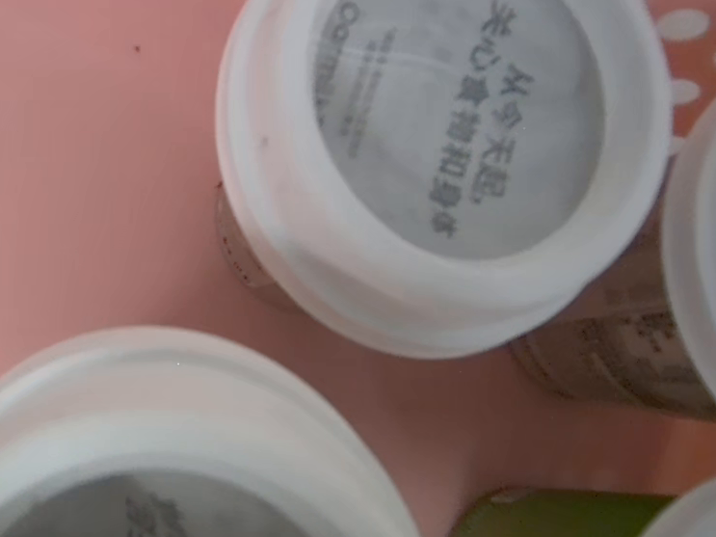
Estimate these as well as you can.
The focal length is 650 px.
- closer one? the spot at pixel (248, 200) / the spot at pixel (20, 42)
- The spot at pixel (248, 200).
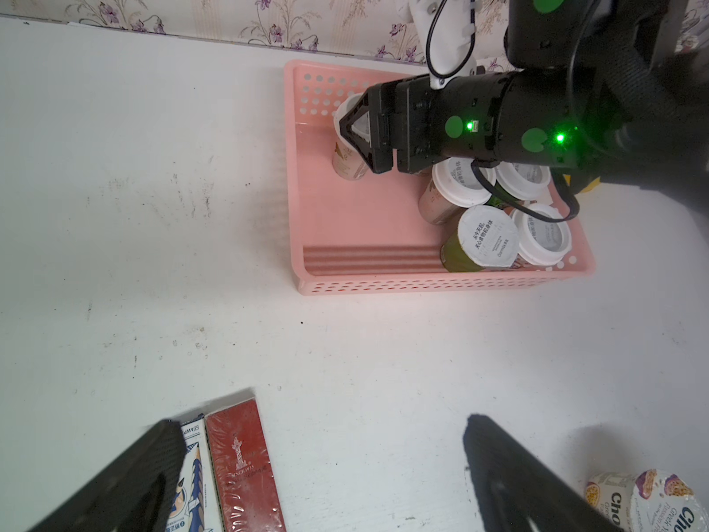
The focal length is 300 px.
- closer one? the spot at pixel (189, 400) / the spot at pixel (445, 396)
- The spot at pixel (189, 400).
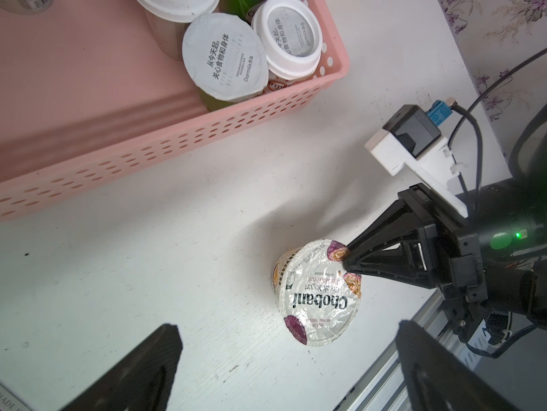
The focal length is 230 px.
- closer one? the spot at pixel (482, 286) / the spot at pixel (88, 39)
- The spot at pixel (482, 286).
